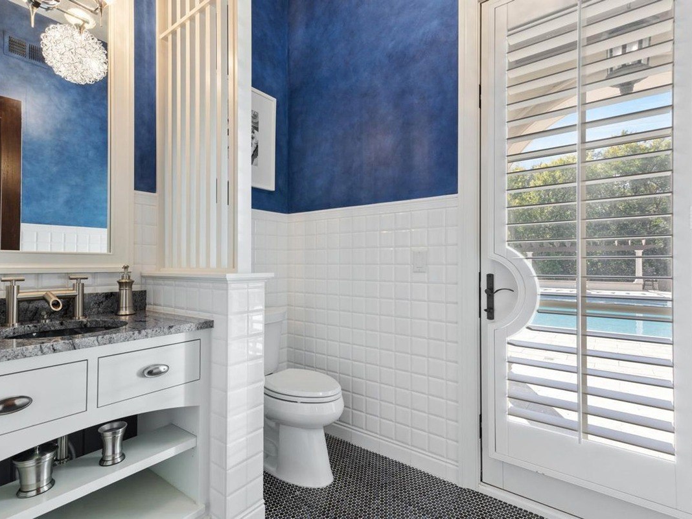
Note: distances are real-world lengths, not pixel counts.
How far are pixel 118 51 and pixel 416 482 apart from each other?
101 inches

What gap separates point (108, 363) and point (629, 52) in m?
2.21

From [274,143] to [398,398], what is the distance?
1834mm

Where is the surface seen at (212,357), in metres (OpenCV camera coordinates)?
(-0.54, 0.40, 1.47)

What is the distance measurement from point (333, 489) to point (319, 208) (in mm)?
1607

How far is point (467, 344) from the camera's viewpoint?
179cm

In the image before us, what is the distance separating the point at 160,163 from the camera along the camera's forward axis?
1859 millimetres

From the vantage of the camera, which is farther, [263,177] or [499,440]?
[263,177]

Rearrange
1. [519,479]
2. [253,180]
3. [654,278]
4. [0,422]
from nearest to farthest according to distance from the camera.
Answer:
1. [0,422]
2. [654,278]
3. [519,479]
4. [253,180]

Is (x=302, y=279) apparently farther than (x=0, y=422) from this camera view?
Yes

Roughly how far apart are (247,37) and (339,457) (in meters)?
2.15

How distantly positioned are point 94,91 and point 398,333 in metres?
1.92

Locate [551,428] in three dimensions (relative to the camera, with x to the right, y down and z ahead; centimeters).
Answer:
(87, 72, 156)

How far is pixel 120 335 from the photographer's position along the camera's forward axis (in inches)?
47.6

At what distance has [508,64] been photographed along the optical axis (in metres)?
1.69

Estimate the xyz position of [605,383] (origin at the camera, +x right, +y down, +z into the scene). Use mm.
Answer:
(1016, 488, 1440)

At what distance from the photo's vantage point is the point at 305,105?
2.54 m

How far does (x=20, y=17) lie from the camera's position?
148cm

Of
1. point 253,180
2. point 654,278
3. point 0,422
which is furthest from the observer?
point 253,180

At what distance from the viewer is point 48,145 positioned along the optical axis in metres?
1.54

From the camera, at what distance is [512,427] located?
1646mm

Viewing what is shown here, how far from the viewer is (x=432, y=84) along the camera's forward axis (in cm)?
194

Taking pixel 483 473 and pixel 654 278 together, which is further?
pixel 483 473
